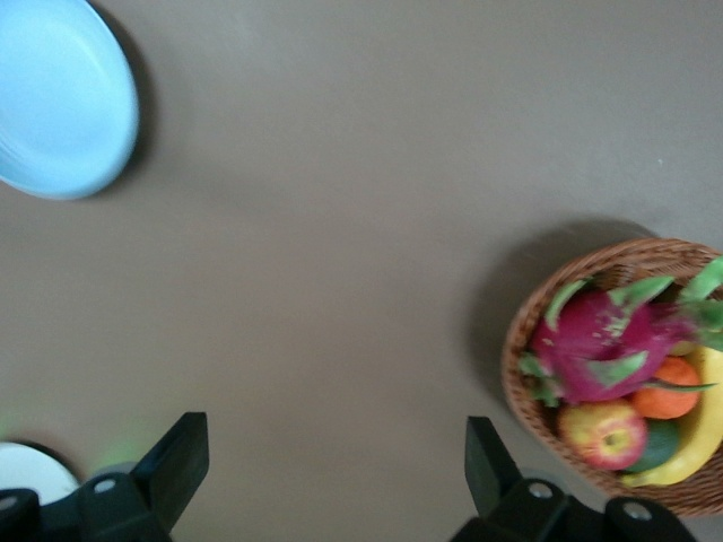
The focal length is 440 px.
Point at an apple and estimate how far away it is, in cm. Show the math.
Location: (606, 431)
Opposite edges: (563, 440), (647, 431)
Apparent size = sqrt((647 - 563)^2 + (440 - 431)^2) = 84 px
True size ≈ 7.4 cm
Depth = focal length * true size / apparent size = 440 * 7.4 / 84 = 38.8 cm
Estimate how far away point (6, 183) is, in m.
0.465
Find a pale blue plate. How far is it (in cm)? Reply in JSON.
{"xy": [69, 98], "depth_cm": 42.5}
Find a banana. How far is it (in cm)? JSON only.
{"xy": [702, 426], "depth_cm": 44.3}
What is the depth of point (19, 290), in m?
0.506
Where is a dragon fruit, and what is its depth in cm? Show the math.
Location: (601, 343)
Opposite edges: (617, 289), (634, 389)
Apparent size = sqrt((634 - 617)^2 + (389 - 289)^2) = 101 px
True size ≈ 8.8 cm
Depth = focal length * true size / apparent size = 440 * 8.8 / 101 = 38.3 cm
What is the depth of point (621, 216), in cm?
43.1
